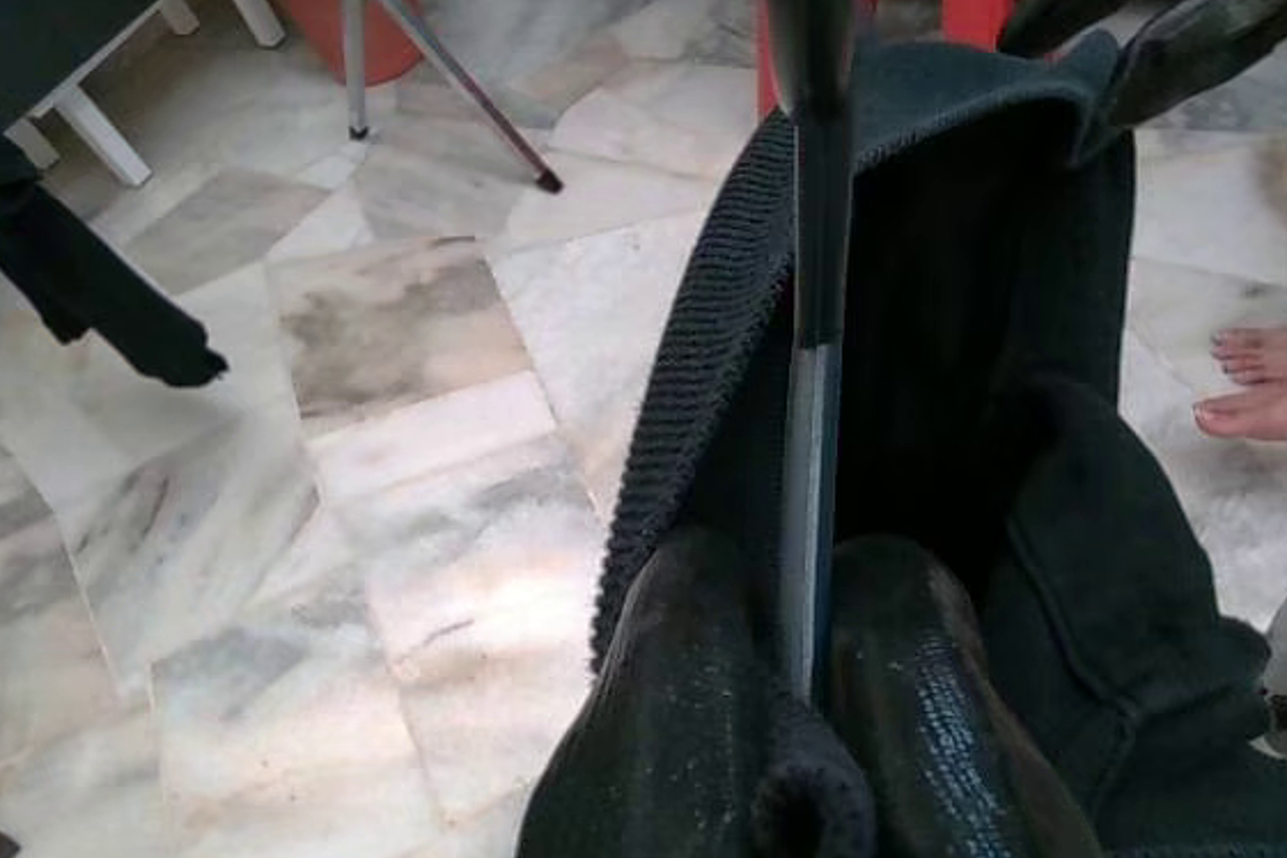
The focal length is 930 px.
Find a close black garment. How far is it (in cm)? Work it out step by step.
Pixel: (81, 287)
Edge pixels: (33, 302), (95, 237)
Span in the image = √((95 − 33)² + (302 − 237)²) = 90 px
Physical span ≈ 9.6 cm
Depth = focal length × physical span / span in the image = 930 × 9.6 / 90 = 99.2 cm
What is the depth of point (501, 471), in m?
1.106
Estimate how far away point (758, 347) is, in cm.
9.5
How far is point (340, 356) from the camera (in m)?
1.256
